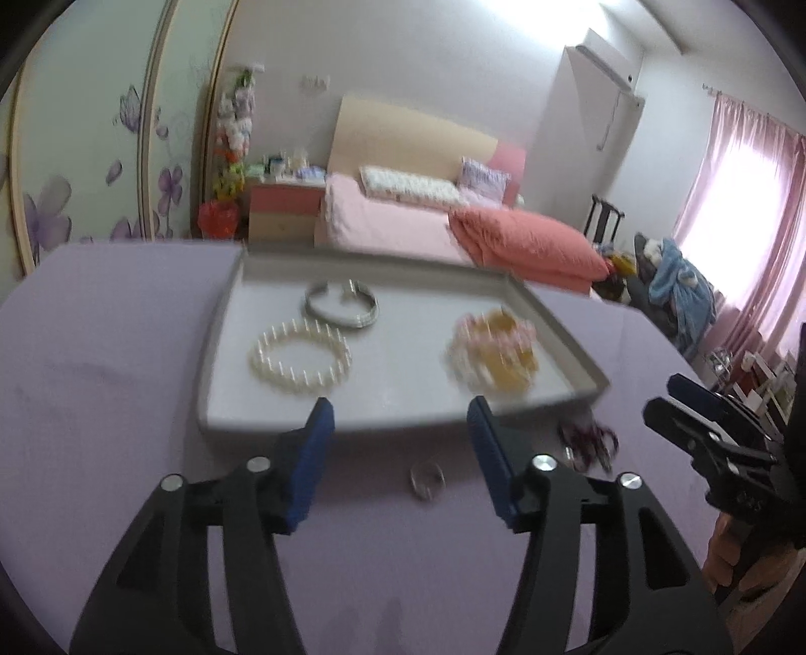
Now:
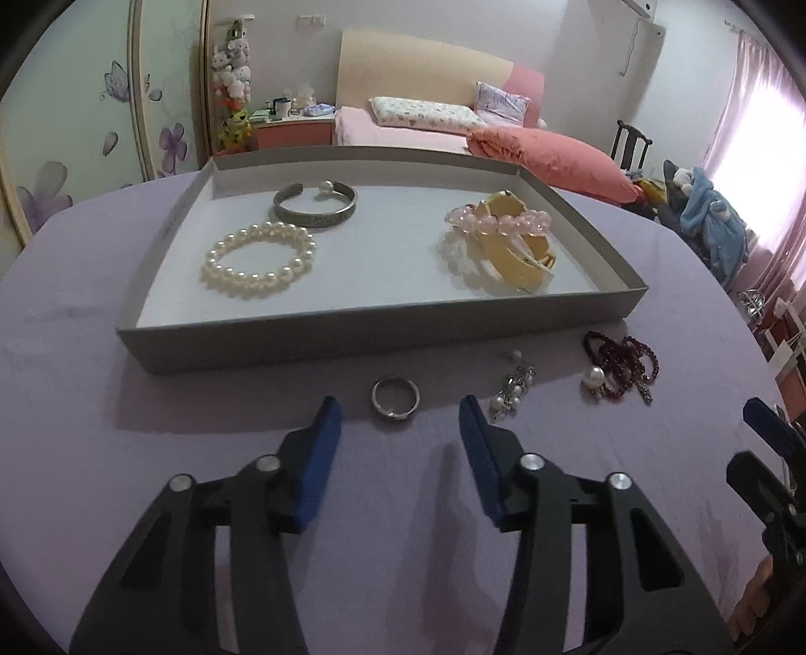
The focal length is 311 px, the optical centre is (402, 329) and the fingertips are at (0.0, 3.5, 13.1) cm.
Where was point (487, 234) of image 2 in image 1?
[486, 348]
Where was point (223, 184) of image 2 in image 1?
[252, 270]
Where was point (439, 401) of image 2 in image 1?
[457, 481]
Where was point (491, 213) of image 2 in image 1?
[490, 329]
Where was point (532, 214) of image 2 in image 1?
[522, 331]
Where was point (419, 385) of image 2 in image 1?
[443, 468]
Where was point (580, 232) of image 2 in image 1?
[558, 335]
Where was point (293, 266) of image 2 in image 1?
[337, 374]
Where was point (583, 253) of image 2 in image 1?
[559, 353]
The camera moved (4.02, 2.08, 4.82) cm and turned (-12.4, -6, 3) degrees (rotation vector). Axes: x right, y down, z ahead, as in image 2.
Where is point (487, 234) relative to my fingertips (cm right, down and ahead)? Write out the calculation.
In image 1: (486, 348)
Lens distortion: too large to triangulate
Estimated depth ≈ 19.0 cm
Right of the camera ≈ 5.5 cm
Down from the camera ≈ -6.2 cm
Offset = (right, down, depth) - fingertips = (5.5, -6.2, 19.0) - (0.0, 3.5, 13.1) = (5.5, -9.7, 5.9) cm
Between the fingers? no
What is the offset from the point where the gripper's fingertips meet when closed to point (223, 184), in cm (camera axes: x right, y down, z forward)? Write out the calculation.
In image 1: (252, 270)
Lens distortion: too large to triangulate
Estimated depth ≈ 22.6 cm
Right of the camera ≈ -16.2 cm
Down from the camera ≈ -13.2 cm
Offset = (right, down, depth) - fingertips = (-16.2, -13.2, 22.6) - (0.0, 3.5, 13.1) = (-16.2, -16.7, 9.5) cm
Between the fingers? no
